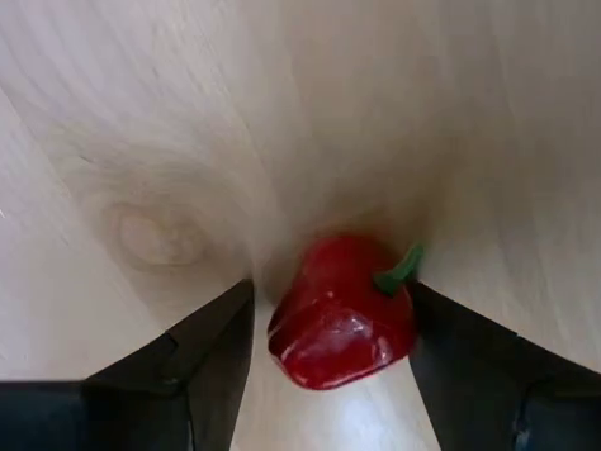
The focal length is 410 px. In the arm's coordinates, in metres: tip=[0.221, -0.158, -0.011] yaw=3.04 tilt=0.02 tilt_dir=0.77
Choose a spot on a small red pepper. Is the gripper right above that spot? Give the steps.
Small red pepper: at (340, 314)
Where the gripper would land: (333, 298)
Offset right in the image ≈ 0.000 m
Offset up in the image ≈ 0.009 m, ignoring height (the point only appears below the landing spot because of the viewpoint)
Image right, in the arm's axes = (cos(yaw), sin(yaw)) = (cos(3.04), sin(3.04)) = (-0.995, 0.101)
Image up, in the arm's axes = (-sin(yaw), cos(yaw)) = (-0.101, -0.995)
Move = offset right * image right + offset up * image up = 0.000 * (-0.995, 0.101) + 0.009 * (-0.101, -0.995) = (-0.001, -0.009) m
New position = tip + move = (0.221, -0.158) + (-0.001, -0.009) = (0.220, -0.167) m
Distance to move = sqrt((-0.001)^2 + (-0.009)^2) = 0.009 m
Lined up (within 0.02 m)? 0.009 < 0.02, so yes
